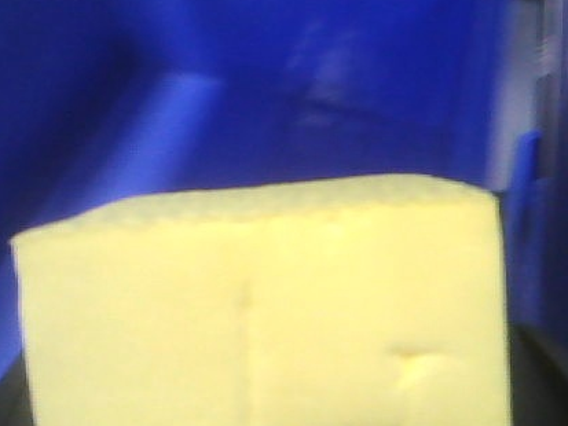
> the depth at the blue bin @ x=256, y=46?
603 millimeters.
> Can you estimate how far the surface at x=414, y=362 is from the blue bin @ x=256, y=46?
545 millimeters.
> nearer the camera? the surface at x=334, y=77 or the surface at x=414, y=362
The surface at x=414, y=362.
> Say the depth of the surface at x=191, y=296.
82 millimeters.
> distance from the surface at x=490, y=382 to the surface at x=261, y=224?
35 millimeters.
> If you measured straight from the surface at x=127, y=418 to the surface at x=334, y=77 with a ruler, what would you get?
543 millimeters.
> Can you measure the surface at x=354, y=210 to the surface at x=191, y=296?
23 millimeters.
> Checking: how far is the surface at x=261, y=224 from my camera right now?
83 millimeters.
